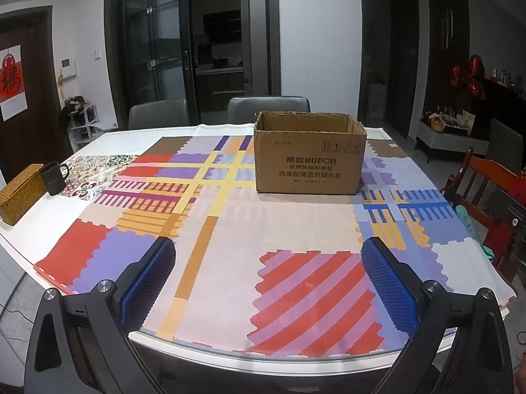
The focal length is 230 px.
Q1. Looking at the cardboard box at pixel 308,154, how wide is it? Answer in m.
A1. 0.227 m.

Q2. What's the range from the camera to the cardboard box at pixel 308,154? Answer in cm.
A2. 45.2 cm.

